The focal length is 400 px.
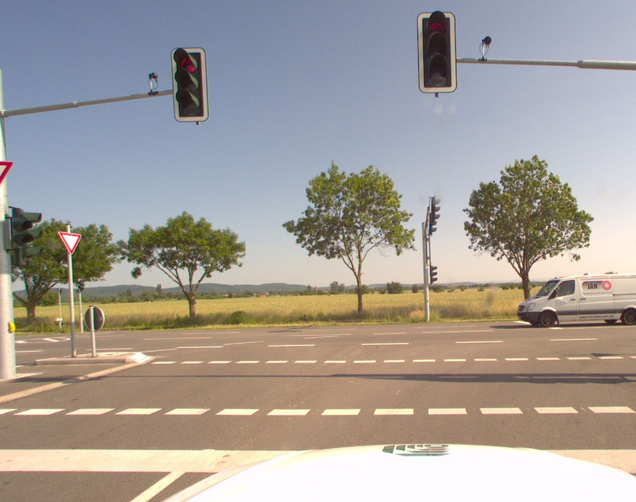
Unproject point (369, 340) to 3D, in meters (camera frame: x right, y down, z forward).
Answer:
(1.81, 3.02, 13.55)

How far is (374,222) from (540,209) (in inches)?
562

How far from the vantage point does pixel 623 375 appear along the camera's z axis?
233 inches

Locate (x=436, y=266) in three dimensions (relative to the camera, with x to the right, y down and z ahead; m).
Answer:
(7.35, 0.88, 24.10)

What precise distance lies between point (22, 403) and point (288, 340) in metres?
8.71

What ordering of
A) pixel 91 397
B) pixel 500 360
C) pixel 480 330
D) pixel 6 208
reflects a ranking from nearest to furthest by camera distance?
pixel 91 397
pixel 500 360
pixel 6 208
pixel 480 330

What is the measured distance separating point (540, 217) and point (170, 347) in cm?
2987

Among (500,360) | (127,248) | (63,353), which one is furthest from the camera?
(127,248)

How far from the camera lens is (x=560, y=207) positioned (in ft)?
99.8

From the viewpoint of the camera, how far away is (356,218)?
3701 cm

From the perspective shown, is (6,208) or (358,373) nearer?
(358,373)

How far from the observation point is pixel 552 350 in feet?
30.1

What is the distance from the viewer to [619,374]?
595 centimetres

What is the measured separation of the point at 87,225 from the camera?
44.6 m

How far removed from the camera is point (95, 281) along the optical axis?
142 feet

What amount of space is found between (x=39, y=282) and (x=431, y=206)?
3683 centimetres

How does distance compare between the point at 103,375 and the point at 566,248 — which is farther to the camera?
the point at 566,248

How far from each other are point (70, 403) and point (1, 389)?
2.25 metres

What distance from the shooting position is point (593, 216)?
29.3 meters

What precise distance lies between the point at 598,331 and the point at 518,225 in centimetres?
1755

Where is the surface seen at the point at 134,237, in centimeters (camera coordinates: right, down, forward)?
(-1349, -83, 3538)

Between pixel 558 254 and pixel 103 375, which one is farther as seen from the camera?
pixel 558 254

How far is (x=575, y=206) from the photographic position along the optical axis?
94.8ft
